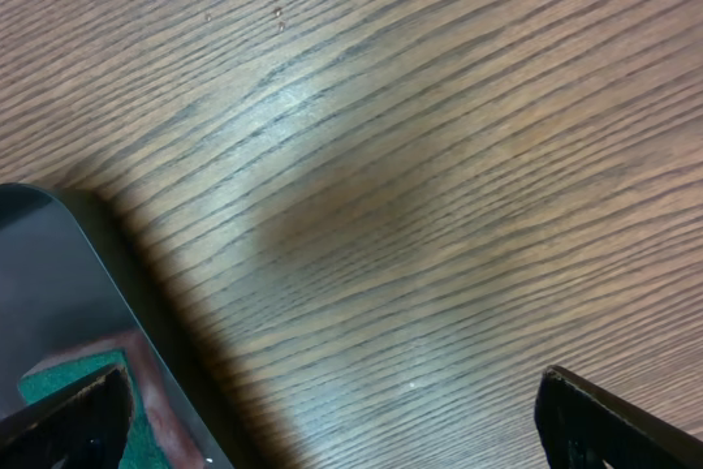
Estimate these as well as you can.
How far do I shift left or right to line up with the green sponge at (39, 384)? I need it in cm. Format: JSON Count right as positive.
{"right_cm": -14.4}
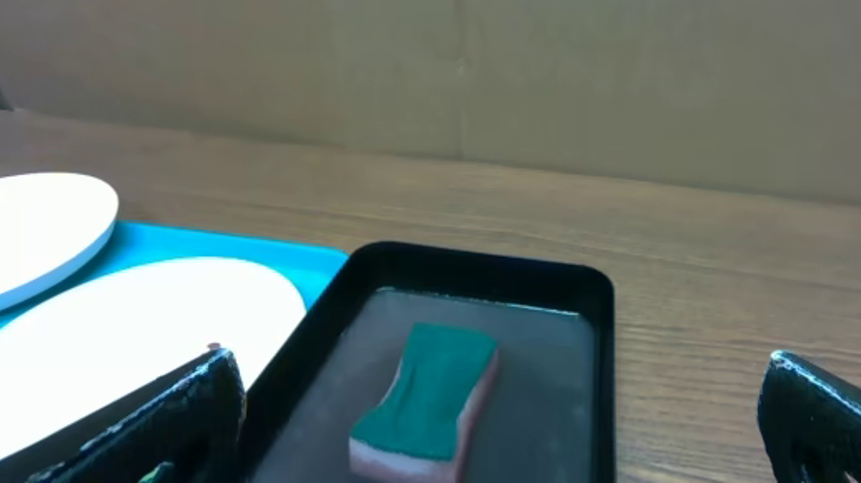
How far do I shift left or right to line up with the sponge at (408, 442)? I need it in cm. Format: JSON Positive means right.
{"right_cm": -4.4}
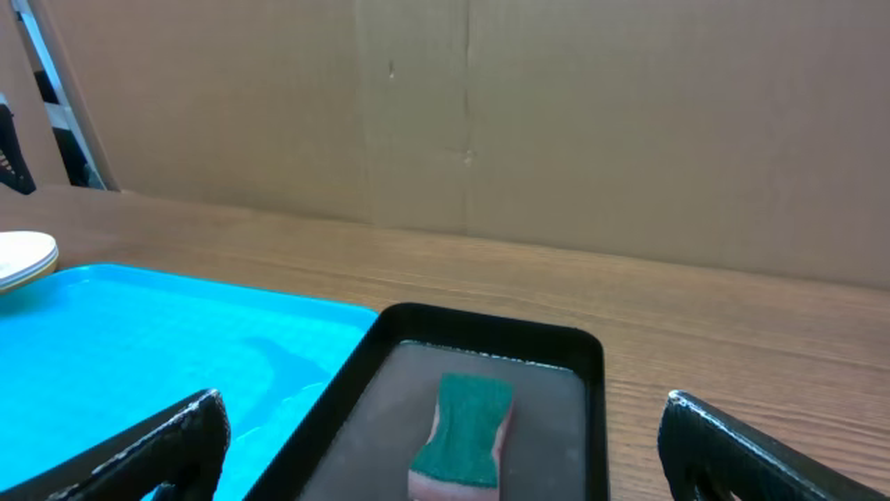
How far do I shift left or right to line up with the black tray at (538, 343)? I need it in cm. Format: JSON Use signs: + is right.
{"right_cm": 8.1}
